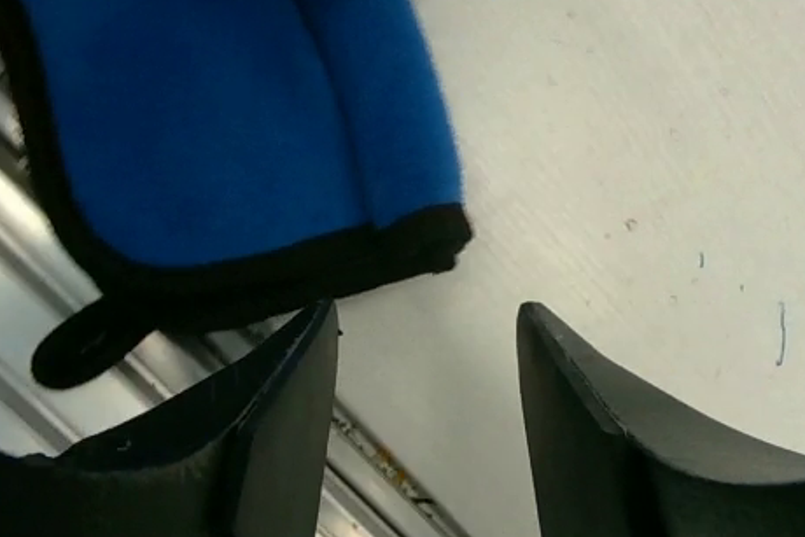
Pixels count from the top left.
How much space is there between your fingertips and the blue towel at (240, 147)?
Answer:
8.4 cm
